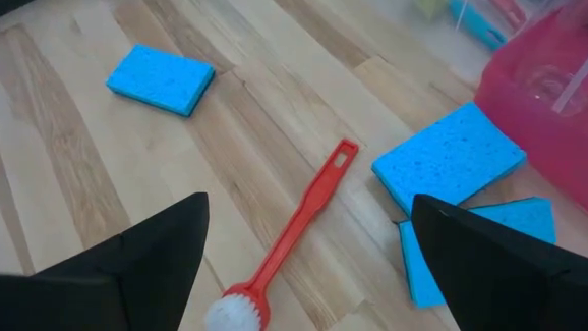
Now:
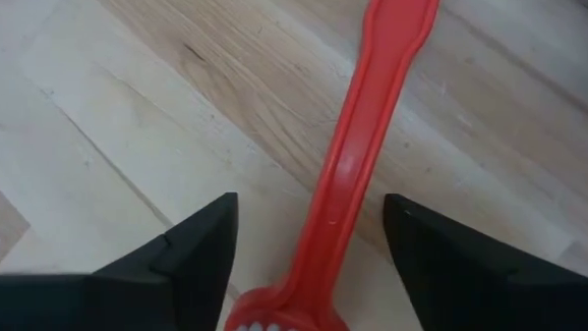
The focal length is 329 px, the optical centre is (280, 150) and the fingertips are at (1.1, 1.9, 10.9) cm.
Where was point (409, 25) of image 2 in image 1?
[315, 202]
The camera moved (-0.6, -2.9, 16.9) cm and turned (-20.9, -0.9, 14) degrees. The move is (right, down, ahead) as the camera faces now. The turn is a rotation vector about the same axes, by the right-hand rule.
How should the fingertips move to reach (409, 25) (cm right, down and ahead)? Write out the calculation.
Same point in image 1: (315, 202)
Lens distortion: small
With the camera's turn undone = (315, 202) rotated by (20.9, 0.9, -14) degrees = (318, 71)
Parallax in x = 318 - 409 = -91 px
Pixels from centre = 318 - 280 = 38 px
Depth = (focal length * move right - pixels from centre * move ahead) / parallax = (329 * (-0.6) - 38 * 16.9) / (-91) = (-197.4 - 642.2) / (-91) = -839.6 / (-91) = 9.2 cm
Right of the camera = (x - centre x) * depth / focal length = (409 - 280) * 9.2 / 329 = 3.6 cm
Down from the camera = (y - centre y) * depth / focal length = (25 - 150) * 9.2 / 329 = -3.5 cm
Offset = (right, down, depth) - fingertips = (3.6, -3.5, 9.2) - (1.1, 1.9, 10.9) = (2.5, -5.4, -1.7) cm
Between the fingers? no
